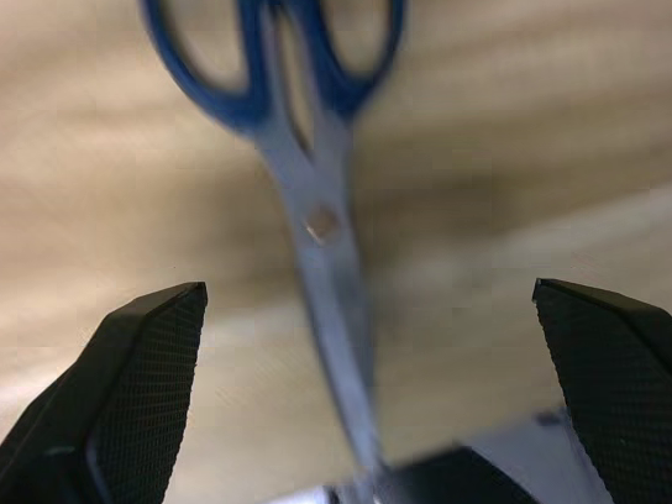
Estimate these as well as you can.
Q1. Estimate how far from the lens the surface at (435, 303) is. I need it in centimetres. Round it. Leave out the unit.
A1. 14

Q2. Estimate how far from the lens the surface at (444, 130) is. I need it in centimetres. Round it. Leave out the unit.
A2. 14

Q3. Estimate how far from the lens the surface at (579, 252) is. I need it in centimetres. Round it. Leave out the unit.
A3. 15

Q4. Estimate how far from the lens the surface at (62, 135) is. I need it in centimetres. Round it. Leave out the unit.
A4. 13

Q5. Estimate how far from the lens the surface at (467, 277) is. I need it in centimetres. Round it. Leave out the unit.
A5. 14

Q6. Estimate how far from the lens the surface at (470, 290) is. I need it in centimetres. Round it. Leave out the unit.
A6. 14

